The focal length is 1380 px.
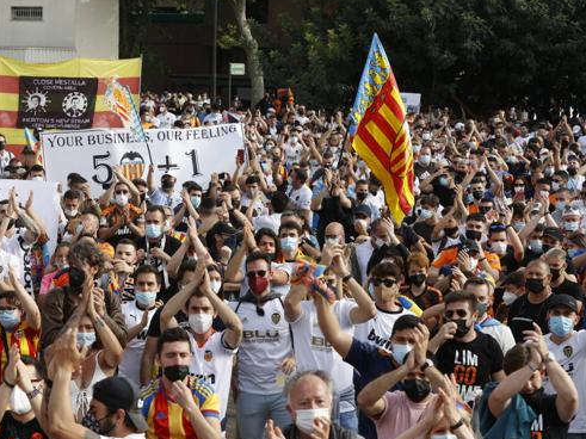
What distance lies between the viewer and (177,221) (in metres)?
13.6

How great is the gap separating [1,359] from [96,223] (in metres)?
3.45

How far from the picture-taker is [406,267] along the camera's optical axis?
10135 mm

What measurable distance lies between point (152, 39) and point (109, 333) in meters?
49.9

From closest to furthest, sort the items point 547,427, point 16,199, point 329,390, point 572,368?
point 329,390
point 547,427
point 572,368
point 16,199

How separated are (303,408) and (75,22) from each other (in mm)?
40553

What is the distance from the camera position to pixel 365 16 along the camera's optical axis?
3544 cm

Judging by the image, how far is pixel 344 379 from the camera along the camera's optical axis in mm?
8775

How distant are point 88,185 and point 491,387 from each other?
30.3 feet

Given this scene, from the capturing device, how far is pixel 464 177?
667 inches

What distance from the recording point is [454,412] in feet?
18.3

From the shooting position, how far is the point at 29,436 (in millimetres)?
6345

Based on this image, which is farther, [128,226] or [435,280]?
[128,226]

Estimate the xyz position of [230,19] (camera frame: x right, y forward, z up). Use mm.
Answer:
(-2497, 55647, 8044)

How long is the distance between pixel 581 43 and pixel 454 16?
3277 mm

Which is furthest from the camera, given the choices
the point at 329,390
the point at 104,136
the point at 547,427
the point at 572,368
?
the point at 104,136

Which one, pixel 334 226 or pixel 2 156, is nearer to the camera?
pixel 334 226

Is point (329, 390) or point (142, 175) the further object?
point (142, 175)

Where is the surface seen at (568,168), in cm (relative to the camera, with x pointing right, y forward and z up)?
(367, 1845, 68)

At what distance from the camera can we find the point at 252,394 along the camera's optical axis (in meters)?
8.82

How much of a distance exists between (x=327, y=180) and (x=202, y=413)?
29.2ft

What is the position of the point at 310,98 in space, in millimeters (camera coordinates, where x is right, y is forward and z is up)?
(474, 36656, 3210)

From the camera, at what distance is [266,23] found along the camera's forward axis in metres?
54.8
